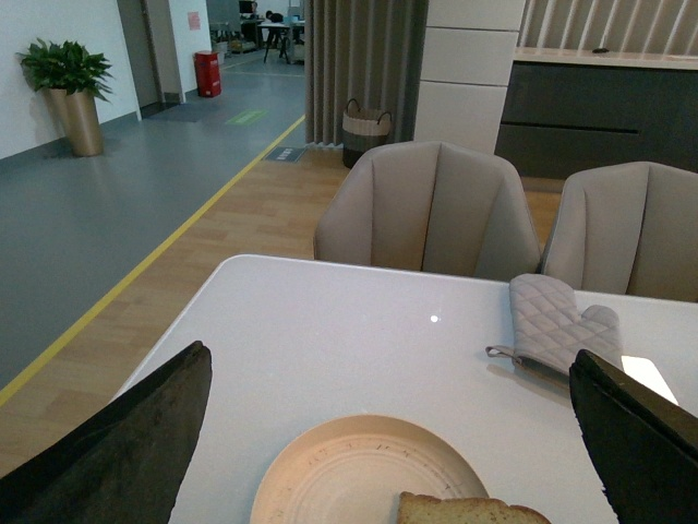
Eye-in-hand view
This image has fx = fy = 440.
how much farther the spot at (644, 255) is than the spot at (333, 457): 42.5 centimetres.
measured depth of the spot at (419, 472): 45.6 centimetres.
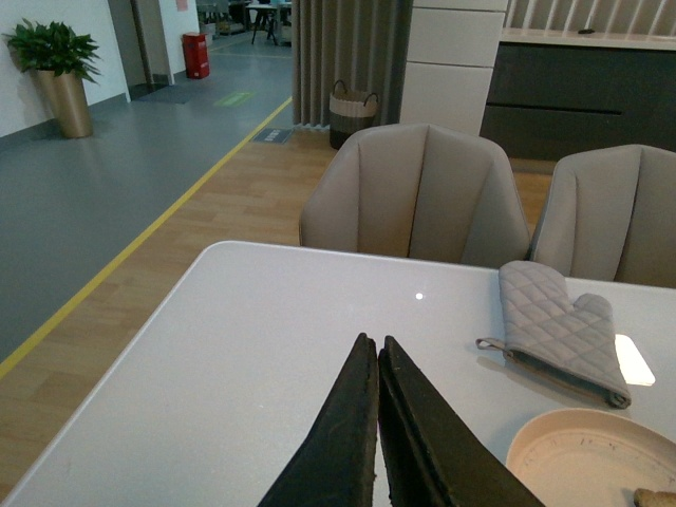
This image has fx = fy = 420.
how much farther the spot at (410, 174) is than the spot at (183, 303): 20.2 centimetres.
measured depth of the spot at (247, 438): 45.4 centimetres.
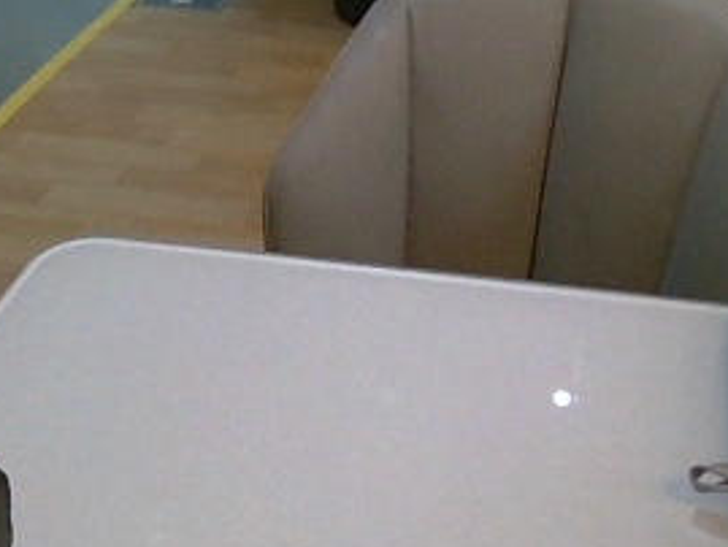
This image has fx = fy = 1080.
how much farther the spot at (215, 418) is than the spot at (280, 542): 9.3 centimetres.
measured depth of the spot at (704, 204): 87.9 centimetres.
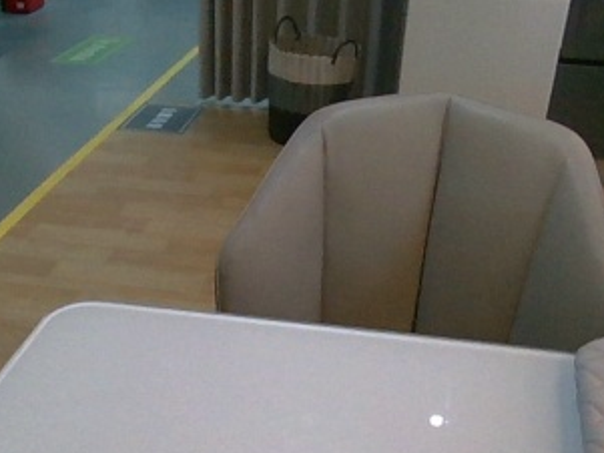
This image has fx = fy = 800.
how much farther the spot at (293, 285) is than the spot at (536, 395): 18.5 centimetres.
measured depth of the spot at (426, 261): 92.2 centimetres.
